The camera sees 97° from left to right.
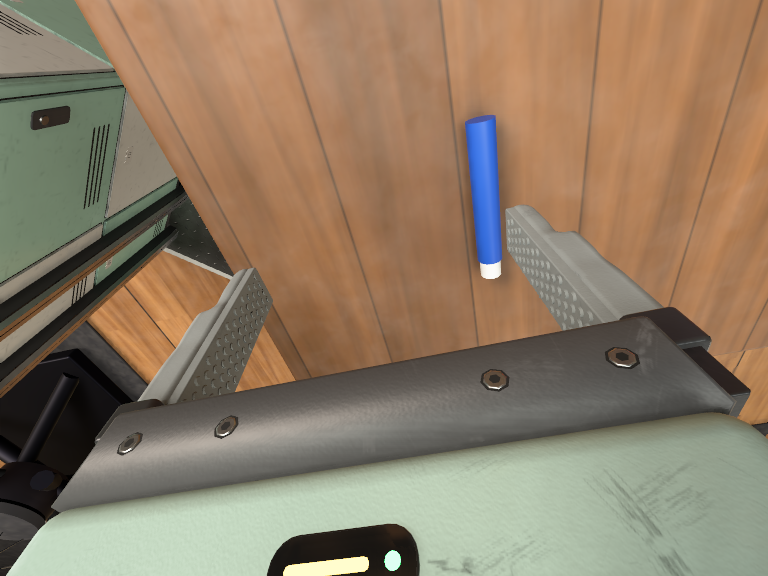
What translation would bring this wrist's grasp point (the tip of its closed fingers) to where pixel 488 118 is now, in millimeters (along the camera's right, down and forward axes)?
(90, -129, 132)

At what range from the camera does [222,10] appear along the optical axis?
0.840ft

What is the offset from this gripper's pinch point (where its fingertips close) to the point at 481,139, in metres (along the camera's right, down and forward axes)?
(0.084, -0.113, 0.135)

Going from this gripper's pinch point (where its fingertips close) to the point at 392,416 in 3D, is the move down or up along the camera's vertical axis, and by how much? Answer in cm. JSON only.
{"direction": "down", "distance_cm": 3.5}

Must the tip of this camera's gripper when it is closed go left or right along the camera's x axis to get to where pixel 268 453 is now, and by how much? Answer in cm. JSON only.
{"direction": "left", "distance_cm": 1.8}

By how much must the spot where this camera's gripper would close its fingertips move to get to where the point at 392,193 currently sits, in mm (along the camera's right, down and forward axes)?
(10, -81, 186)

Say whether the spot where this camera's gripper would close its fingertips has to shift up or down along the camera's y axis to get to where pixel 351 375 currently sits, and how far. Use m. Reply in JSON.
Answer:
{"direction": "down", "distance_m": 0.031}

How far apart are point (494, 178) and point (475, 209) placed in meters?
0.034

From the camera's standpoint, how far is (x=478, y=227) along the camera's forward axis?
33.9 centimetres

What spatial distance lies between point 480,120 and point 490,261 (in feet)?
0.448

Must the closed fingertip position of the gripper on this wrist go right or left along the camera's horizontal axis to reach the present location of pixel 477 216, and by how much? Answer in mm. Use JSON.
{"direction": "right", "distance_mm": 93}

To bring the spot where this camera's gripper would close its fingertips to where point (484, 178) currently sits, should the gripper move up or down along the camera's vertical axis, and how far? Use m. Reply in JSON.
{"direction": "up", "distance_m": 0.086}

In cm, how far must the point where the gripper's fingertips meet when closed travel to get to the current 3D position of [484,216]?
20.9

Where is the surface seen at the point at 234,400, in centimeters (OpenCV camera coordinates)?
(-3.1, 2.3, 6.9)

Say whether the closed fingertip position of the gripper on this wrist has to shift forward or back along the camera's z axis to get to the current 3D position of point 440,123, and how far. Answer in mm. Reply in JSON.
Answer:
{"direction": "forward", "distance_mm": 151}

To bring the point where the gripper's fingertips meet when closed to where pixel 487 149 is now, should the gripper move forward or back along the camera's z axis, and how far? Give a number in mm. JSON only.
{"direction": "forward", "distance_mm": 140}

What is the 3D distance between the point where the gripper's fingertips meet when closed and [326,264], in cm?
23.9

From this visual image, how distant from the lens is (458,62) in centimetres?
27.7

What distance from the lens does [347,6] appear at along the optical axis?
0.256 m

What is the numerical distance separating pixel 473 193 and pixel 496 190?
21 millimetres
